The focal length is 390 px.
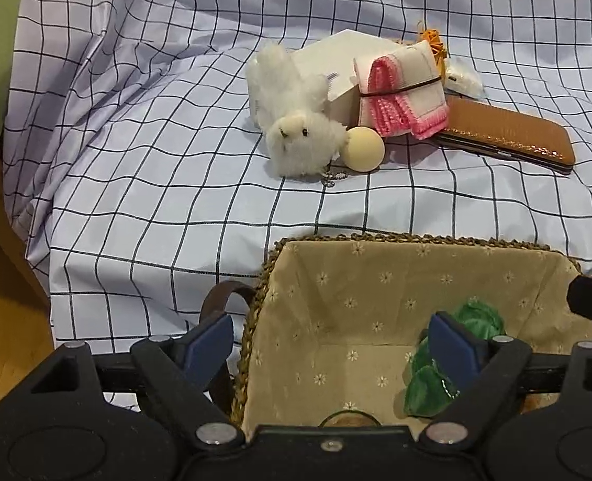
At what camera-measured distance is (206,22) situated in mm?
502

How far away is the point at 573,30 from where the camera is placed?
407 mm

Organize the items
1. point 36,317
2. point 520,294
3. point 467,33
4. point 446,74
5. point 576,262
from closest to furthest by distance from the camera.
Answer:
point 576,262 < point 520,294 < point 446,74 < point 467,33 < point 36,317

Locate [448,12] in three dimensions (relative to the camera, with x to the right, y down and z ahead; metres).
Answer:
(0.217, -0.334, 0.467)

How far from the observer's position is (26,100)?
0.990 ft

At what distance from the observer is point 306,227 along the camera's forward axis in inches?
10.93

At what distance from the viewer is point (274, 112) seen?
299 millimetres

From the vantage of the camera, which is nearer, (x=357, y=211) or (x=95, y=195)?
(x=357, y=211)

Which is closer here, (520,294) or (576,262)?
(576,262)

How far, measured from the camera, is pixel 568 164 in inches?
11.63

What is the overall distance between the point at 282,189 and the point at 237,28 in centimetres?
34.6

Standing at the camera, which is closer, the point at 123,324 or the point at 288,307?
the point at 288,307

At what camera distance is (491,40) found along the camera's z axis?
475 mm

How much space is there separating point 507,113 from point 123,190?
38.5 centimetres

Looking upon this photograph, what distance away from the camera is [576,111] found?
0.383 meters

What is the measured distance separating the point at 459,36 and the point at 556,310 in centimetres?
43.7

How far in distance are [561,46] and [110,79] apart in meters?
0.619

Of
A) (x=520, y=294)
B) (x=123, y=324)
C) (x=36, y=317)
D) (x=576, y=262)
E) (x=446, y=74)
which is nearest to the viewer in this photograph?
(x=576, y=262)

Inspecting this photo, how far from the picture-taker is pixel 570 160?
296 millimetres

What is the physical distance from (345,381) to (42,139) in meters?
0.399

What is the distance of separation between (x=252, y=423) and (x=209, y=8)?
55.2 centimetres

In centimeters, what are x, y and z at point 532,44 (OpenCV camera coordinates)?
(34.7, -29.4, 45.0)

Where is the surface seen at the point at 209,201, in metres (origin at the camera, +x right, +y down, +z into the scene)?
(-0.070, -0.031, 0.309)
